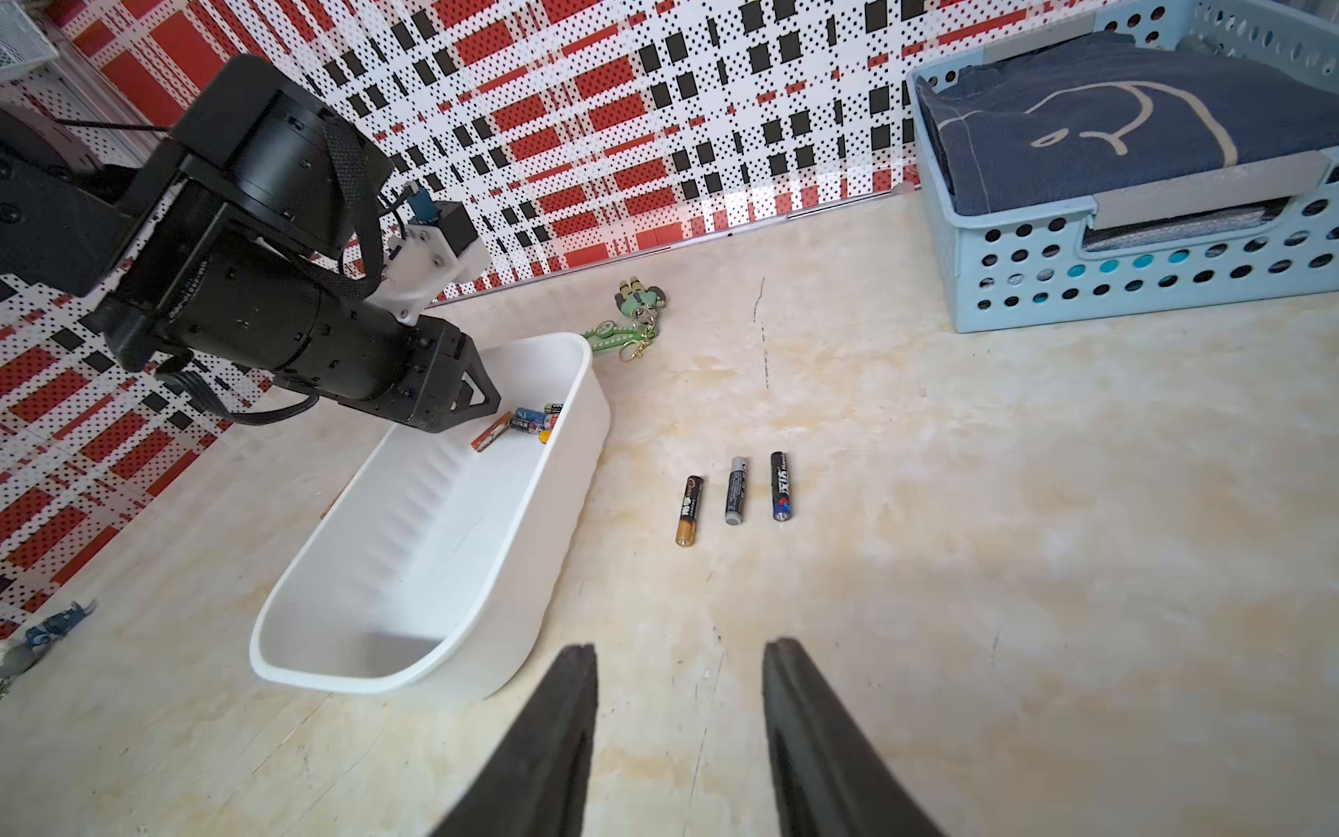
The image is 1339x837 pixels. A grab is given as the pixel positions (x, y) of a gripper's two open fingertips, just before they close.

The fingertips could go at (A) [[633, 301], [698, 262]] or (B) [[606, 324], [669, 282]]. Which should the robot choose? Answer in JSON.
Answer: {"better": "B", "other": "finger_hits_object"}

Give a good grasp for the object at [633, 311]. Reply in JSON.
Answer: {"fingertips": [[607, 320], [676, 305]]}

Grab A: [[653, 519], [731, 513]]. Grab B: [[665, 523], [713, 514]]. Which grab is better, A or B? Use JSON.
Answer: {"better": "B", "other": "blocked"}

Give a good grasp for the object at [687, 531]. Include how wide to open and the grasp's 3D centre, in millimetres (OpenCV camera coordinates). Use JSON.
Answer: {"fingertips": [[668, 511], [716, 512]], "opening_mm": 32, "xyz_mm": [11, 58, 295]}

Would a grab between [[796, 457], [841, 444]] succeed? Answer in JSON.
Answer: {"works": false, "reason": "misses"}

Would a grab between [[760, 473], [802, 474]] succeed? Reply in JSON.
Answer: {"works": true}

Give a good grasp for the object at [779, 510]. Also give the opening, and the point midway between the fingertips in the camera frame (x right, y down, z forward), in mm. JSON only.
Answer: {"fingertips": [[755, 491], [809, 485]], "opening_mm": 33, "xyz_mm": [65, 43, 284]}

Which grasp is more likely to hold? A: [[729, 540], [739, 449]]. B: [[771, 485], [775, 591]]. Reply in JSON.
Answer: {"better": "A", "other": "misses"}

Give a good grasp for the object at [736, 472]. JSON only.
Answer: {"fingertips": [[730, 531], [743, 455]]}

